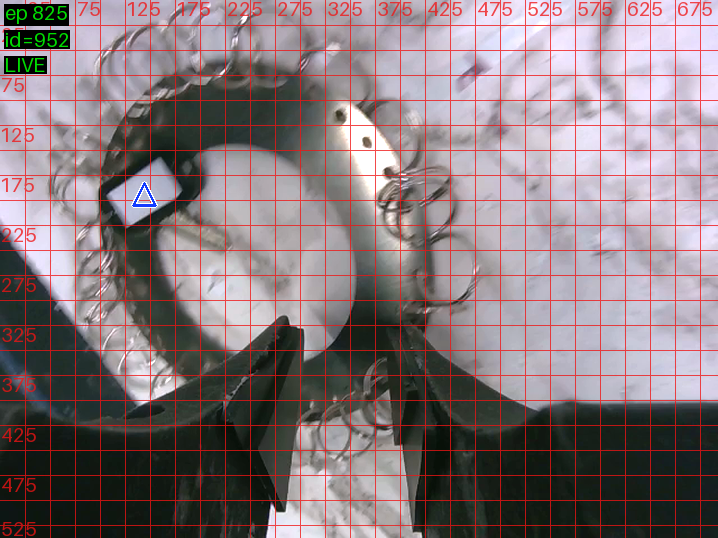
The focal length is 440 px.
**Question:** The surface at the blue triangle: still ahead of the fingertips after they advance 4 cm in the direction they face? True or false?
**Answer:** true

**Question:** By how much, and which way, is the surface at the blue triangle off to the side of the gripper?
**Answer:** 7.9 cm to the left

